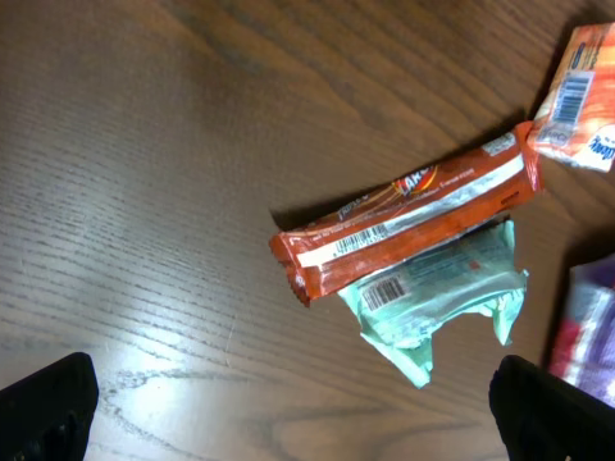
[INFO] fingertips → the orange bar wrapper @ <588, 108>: 239 millimetres
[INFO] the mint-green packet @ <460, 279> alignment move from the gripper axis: right: 100 millimetres, down: 61 millimetres
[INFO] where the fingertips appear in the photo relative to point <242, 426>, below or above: above
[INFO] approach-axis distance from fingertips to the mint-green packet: 136 millimetres
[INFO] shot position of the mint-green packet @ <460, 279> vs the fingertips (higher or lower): higher
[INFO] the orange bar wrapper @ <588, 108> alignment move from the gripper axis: right: 167 millimetres, up: 33 millimetres
